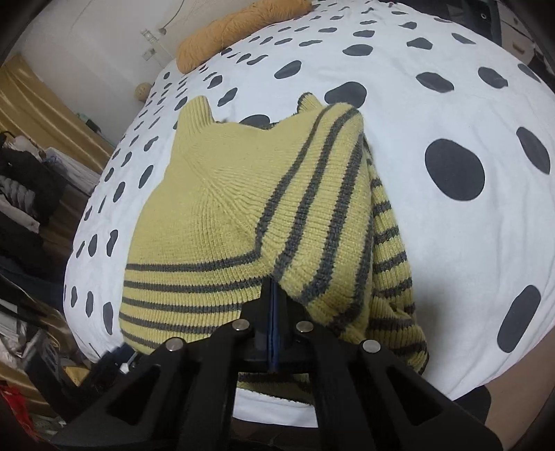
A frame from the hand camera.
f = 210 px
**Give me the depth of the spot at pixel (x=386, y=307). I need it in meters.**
Around 0.102 meters.

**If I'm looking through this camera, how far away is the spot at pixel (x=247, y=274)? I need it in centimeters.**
The spot at pixel (x=247, y=274) sits about 13.2 centimeters away.

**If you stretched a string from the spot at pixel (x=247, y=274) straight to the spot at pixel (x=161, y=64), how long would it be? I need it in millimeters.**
That's roughly 2116 millimeters.

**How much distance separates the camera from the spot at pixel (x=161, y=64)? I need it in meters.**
Somewhere near 1.258 meters.

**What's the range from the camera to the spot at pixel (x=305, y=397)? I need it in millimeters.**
The depth is 85 millimeters.

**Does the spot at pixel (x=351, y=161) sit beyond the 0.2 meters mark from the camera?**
no

